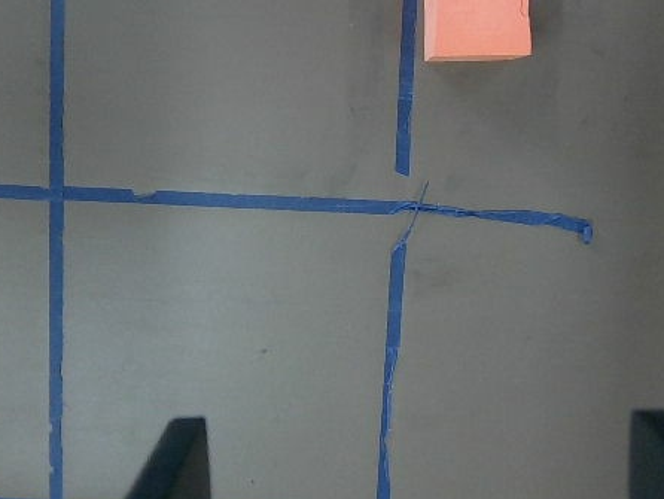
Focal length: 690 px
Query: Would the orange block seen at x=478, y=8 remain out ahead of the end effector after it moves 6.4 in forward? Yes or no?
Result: yes
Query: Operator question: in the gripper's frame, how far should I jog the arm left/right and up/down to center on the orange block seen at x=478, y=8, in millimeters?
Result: 55 to the right, then 134 up
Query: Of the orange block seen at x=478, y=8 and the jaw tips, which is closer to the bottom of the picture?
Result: the jaw tips
